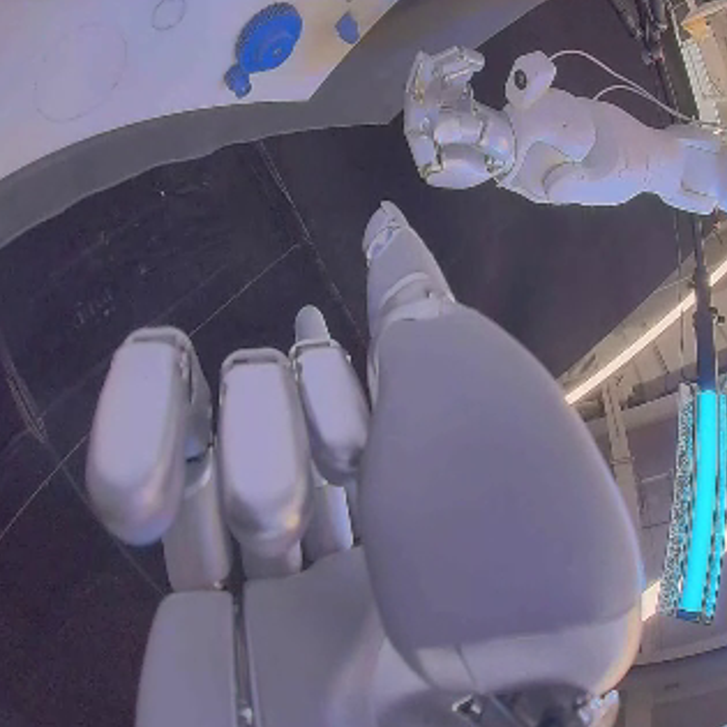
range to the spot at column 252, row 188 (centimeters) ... 89.6
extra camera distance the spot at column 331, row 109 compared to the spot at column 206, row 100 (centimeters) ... 22.5
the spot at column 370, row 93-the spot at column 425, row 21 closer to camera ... spot at column 425, row 21
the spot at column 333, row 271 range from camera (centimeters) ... 107.6
